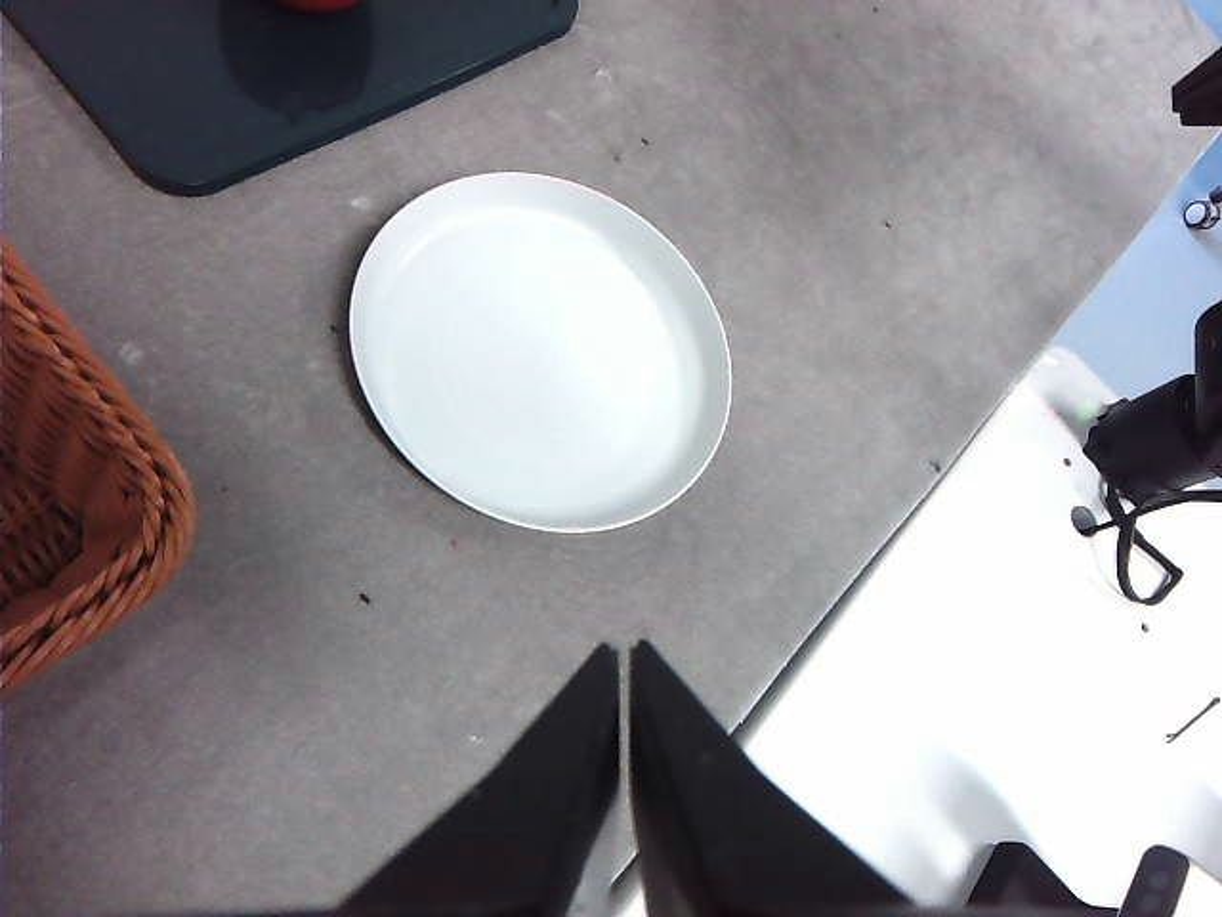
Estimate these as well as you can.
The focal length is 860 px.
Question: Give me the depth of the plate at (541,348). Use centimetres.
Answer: approx. 42.4 centimetres

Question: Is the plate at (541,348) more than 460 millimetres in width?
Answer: nope

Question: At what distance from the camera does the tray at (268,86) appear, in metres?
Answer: approx. 0.413 metres

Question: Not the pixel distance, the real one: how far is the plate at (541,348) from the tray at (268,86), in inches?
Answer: approx. 7.0 inches

